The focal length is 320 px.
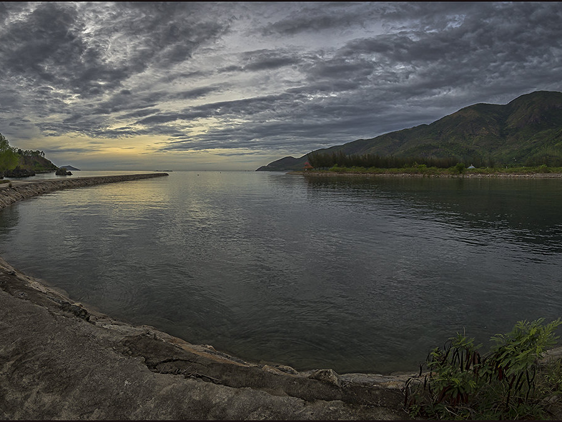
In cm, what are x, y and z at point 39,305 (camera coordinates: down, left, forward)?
(222, 568, 692)

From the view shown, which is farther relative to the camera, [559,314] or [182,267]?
[182,267]

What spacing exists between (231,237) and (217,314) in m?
11.3

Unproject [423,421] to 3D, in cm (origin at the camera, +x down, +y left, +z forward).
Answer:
(253, -168, 405)

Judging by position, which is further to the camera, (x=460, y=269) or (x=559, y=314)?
(x=460, y=269)

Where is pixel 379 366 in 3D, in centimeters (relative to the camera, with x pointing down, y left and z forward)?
(373, -233, 798)

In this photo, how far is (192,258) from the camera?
1622cm

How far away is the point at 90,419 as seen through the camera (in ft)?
12.2

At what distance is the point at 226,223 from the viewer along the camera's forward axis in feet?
89.0

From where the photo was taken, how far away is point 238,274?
45.8 feet

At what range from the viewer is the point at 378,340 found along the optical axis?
910 centimetres

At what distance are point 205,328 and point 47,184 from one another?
7288 centimetres

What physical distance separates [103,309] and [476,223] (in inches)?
1110

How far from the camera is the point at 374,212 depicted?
112ft

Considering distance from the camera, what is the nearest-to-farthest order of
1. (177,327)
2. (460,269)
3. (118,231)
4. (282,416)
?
1. (282,416)
2. (177,327)
3. (460,269)
4. (118,231)

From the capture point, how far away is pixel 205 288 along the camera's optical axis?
1229cm

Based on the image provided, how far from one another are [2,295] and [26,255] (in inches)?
437

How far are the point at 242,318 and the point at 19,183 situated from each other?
68.6 m

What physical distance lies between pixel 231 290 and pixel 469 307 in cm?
824

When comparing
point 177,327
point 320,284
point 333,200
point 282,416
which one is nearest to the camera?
point 282,416

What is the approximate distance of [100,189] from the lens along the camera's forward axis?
2704 inches

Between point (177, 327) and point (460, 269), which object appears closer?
point (177, 327)

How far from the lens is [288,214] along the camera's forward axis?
3287 centimetres
